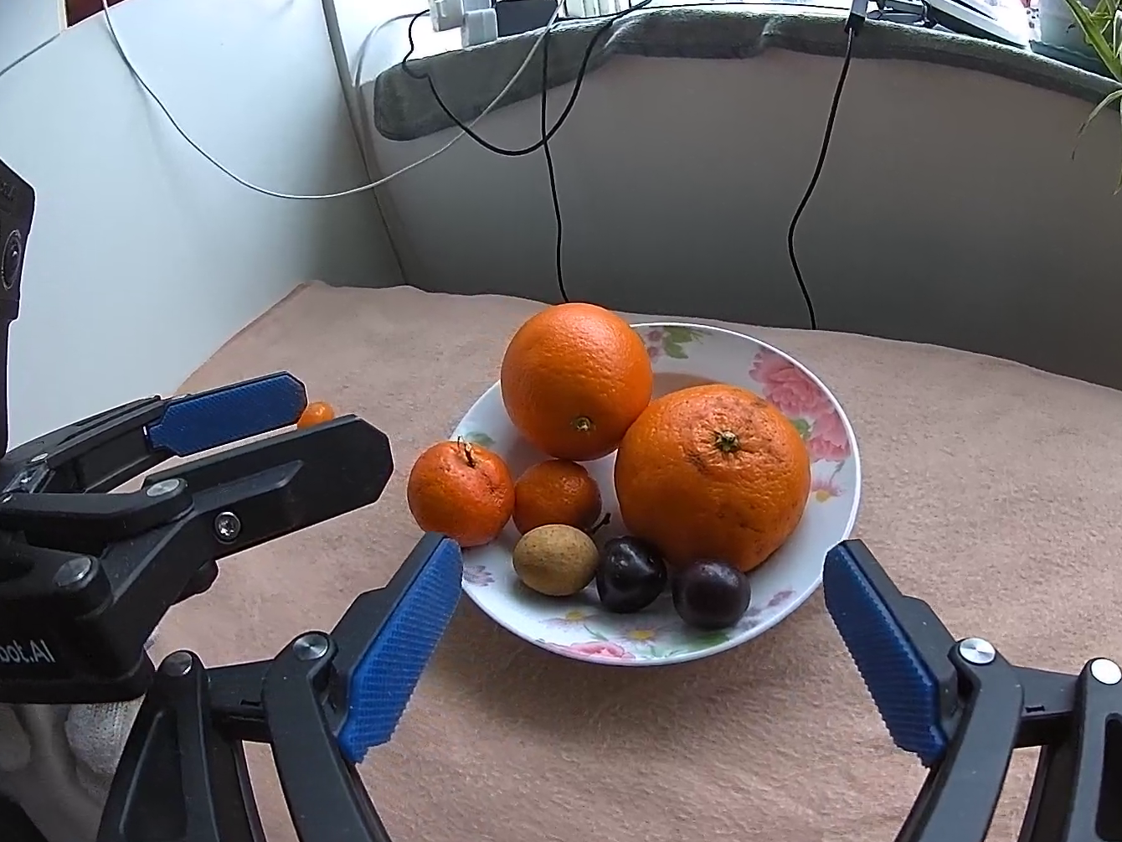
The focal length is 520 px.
What gripper opening do I need for the tan round fruit @ (554, 560)?
3.0 cm
Out of the white flower-patterned bowl @ (806, 383) and the tan round fruit @ (554, 560), which one is the farther away?
The white flower-patterned bowl
I want to know how far the peach cloth-covered worktop @ (636, 780) is from the camera.
13.9 cm
